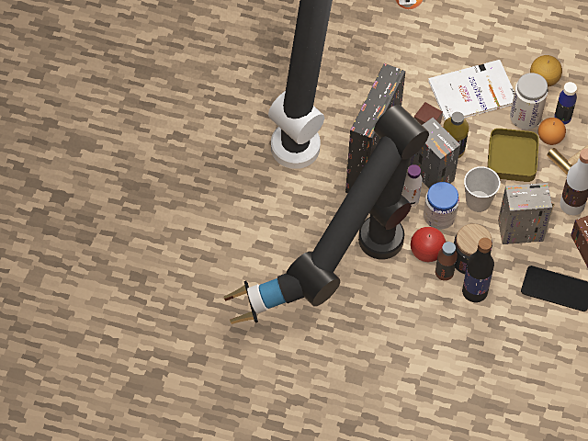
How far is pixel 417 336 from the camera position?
172.83 inches

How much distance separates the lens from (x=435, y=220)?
14.723ft

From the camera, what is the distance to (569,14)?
4837mm

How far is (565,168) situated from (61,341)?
1.26 meters

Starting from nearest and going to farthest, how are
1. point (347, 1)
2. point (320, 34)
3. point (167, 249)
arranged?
point (320, 34), point (167, 249), point (347, 1)

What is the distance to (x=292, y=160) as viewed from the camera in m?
4.57

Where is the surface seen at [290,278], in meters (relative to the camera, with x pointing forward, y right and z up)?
(4.100, -0.007, -0.125)

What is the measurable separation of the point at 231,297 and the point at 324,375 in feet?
1.09

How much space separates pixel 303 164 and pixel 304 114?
0.18 meters

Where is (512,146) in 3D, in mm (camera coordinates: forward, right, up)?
(4640, 527, 179)

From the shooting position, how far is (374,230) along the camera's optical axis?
4421 mm

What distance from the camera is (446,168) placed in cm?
449.7

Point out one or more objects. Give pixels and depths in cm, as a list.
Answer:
- cup (480, 187): 456.6 cm

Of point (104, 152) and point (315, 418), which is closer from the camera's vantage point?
point (315, 418)

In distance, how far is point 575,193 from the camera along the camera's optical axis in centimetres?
446.4

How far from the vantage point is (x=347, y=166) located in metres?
4.47

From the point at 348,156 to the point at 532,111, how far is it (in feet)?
1.60

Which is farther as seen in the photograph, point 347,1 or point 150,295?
point 347,1
